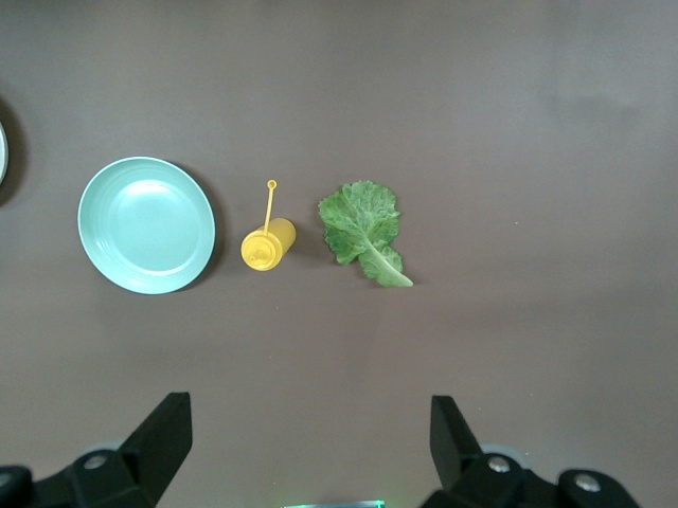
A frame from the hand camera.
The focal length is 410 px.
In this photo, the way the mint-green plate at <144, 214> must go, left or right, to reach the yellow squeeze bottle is right.
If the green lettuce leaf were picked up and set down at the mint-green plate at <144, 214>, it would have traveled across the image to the left.
